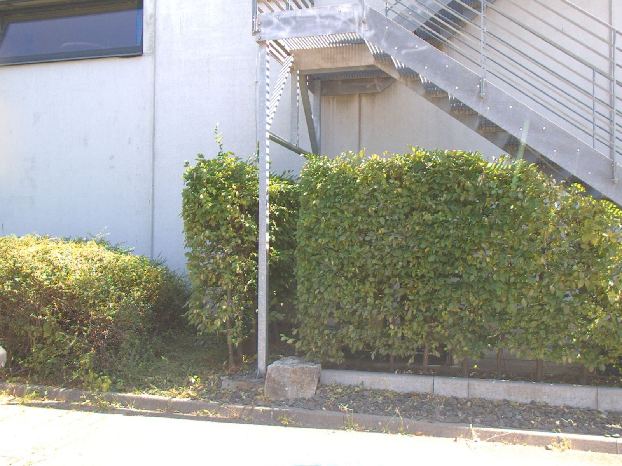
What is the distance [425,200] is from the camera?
17.4ft

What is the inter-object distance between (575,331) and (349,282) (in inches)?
74.4

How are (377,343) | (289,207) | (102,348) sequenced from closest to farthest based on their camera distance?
(377,343) → (102,348) → (289,207)

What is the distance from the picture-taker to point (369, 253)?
5430 mm

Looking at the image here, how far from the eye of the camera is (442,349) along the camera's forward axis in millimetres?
5394

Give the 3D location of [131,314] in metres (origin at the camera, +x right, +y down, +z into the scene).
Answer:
(-1.70, 0.74, 5.95)

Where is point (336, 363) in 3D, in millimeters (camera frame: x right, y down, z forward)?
(257, 1230, 6206)

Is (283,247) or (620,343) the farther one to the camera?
(283,247)

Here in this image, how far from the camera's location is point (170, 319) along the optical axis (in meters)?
7.16

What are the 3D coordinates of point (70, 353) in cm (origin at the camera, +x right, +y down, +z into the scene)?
(-228, 109, 592)

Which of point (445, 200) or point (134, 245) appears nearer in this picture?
point (445, 200)

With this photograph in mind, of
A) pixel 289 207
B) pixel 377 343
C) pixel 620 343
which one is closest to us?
pixel 620 343

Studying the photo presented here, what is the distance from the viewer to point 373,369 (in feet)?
19.5

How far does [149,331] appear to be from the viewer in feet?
20.7

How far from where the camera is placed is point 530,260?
5093 millimetres

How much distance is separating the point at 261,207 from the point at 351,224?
1.09 metres

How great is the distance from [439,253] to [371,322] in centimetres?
86

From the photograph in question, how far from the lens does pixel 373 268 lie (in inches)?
216

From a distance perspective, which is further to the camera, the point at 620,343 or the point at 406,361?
the point at 406,361

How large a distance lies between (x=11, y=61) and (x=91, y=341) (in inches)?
212

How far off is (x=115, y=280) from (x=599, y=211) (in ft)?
14.6

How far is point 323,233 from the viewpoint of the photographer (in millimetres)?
5531

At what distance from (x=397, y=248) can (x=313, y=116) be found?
254cm
